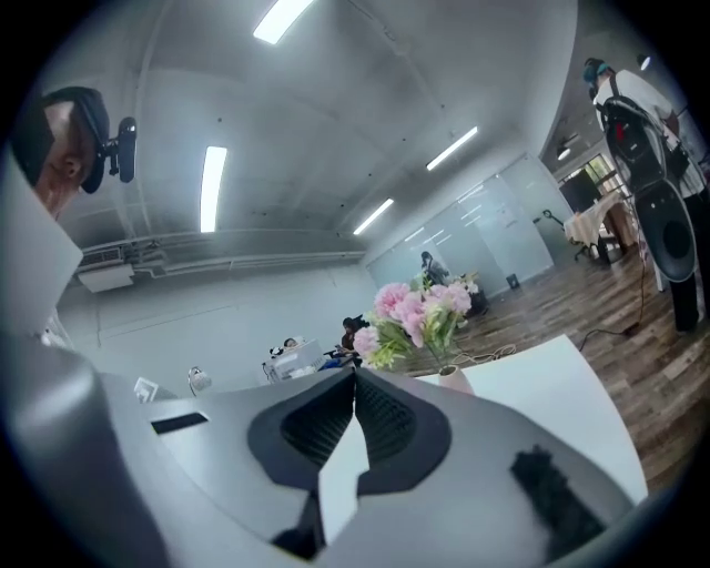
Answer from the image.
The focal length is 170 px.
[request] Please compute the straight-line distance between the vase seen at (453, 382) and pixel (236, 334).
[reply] 351.1 cm
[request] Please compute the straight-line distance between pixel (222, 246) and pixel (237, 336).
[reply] 185.3 cm
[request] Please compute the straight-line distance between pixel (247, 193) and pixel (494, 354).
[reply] 448.6 cm
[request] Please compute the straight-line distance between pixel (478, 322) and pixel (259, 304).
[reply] 418.2 cm
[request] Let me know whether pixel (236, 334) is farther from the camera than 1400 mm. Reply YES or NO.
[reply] YES
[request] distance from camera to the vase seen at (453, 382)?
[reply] 22.9 cm
